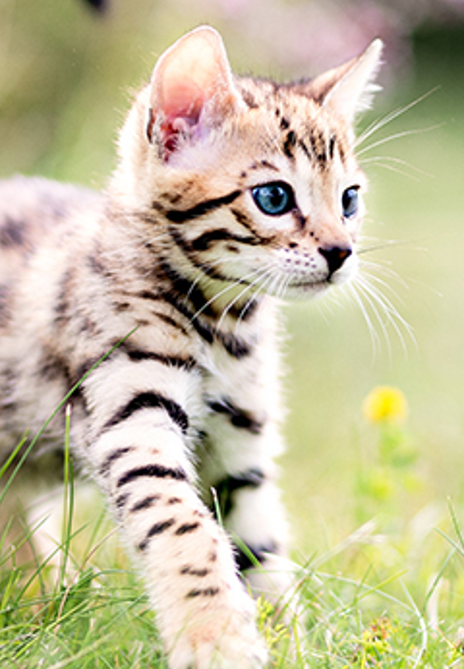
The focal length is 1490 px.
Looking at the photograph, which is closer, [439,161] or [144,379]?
[144,379]

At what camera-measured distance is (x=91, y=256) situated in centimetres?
190

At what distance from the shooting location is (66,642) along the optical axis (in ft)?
5.02

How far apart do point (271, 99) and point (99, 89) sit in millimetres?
1812

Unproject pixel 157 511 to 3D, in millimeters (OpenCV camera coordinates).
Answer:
(-80, 188, 1610)

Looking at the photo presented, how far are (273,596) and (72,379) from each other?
358mm

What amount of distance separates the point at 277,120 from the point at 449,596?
0.62 meters

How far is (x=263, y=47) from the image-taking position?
146 inches

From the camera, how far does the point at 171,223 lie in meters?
1.82

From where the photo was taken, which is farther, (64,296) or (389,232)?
(389,232)

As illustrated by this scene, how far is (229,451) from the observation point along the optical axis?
1915 millimetres

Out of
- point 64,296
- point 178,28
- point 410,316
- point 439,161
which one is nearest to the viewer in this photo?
point 64,296

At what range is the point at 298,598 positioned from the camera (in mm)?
1722

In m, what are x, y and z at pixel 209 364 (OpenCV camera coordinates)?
(-0.03, 0.04, 1.84)

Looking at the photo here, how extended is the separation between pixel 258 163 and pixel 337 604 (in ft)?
1.72

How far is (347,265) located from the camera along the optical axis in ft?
5.82

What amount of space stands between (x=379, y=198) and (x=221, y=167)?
3.68 meters

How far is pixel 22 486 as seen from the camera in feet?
6.94

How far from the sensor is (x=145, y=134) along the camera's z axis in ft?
6.06

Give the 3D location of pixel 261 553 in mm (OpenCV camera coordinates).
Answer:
(37, 274, 1905)

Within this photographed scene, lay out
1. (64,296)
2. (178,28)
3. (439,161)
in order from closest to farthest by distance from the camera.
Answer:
(64,296) → (178,28) → (439,161)

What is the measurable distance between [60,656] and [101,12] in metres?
1.08

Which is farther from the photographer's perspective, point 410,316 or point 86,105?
point 410,316
